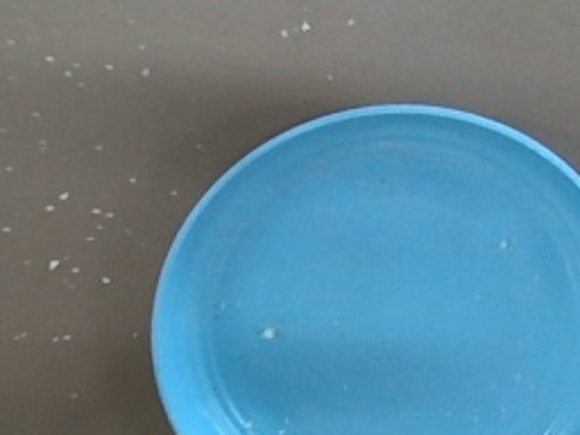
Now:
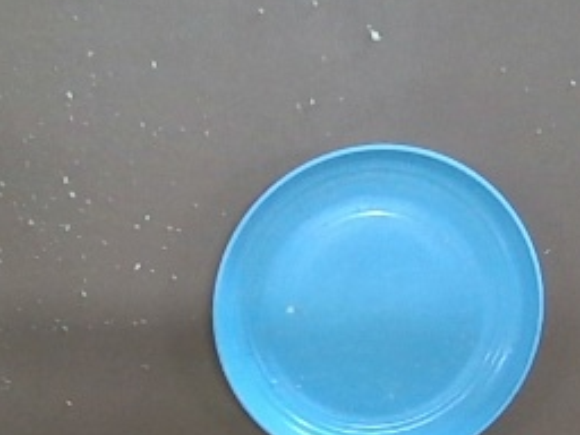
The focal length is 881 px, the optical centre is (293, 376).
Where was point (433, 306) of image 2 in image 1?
[477, 337]
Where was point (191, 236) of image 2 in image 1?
[128, 224]
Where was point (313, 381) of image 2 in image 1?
[300, 429]
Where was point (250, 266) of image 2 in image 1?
[208, 273]
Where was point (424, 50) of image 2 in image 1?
out of view
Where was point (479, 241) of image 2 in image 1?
[552, 248]
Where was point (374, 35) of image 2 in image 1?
out of view
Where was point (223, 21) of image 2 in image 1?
out of view
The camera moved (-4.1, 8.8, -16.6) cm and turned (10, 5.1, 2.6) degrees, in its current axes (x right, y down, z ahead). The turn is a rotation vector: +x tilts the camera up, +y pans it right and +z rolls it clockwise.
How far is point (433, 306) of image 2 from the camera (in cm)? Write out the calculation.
Match in image 1: (477, 337)
Lens distortion: small
Without the rotation = (477, 337) rotated by (-10, -5.1, -2.6) degrees = (399, 484)
Disparity in y = 484 − 306 = 178 px
Pixels from centre = 484 − 376 = 108 px
Depth = (focal length × move down − pixels from centre × move ahead) ÷ disparity = (881 × 8.8 − 108 × (-16.6)) ÷ 178 = (7752.8 − (-1792.8)) ÷ 178 = 9545.6 ÷ 178 = 53.6 cm
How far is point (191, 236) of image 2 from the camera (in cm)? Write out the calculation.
Match in image 1: (128, 224)
Lens distortion: small
Without the rotation = (128, 224) rotated by (-10, -5.1, -2.6) degrees = (45, 387)
Disparity in y = 387 − 236 = 151 px
Pixels from centre = 387 − 376 = 11 px
Depth = (focal length × move down − pixels from centre × move ahead) ÷ disparity = (881 × 8.8 − 11 × (-16.6)) ÷ 151 = (7752.8 − (-182.6)) ÷ 151 = 7935.4 ÷ 151 = 52.6 cm
